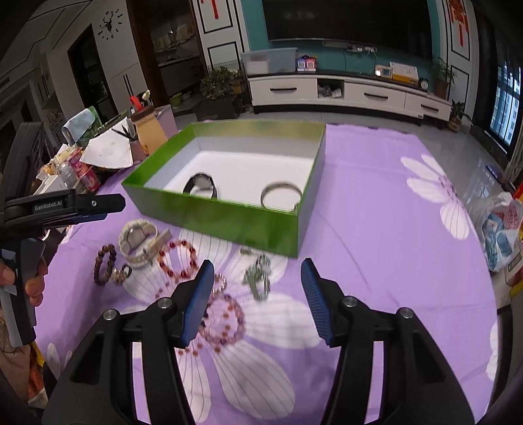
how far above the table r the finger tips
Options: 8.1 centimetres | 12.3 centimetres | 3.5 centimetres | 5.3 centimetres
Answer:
8.1 centimetres
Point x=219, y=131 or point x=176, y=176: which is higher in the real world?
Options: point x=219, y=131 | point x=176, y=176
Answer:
point x=219, y=131
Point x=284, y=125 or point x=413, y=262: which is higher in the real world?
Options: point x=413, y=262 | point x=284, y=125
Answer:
point x=284, y=125
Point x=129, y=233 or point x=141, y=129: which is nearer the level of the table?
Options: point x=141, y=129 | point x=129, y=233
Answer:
point x=129, y=233
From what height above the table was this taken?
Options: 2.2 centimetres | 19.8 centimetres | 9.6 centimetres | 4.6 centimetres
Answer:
19.8 centimetres
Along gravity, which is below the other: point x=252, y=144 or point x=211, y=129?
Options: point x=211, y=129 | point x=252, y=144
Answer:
point x=252, y=144
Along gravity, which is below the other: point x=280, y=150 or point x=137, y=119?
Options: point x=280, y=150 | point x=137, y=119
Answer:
point x=280, y=150
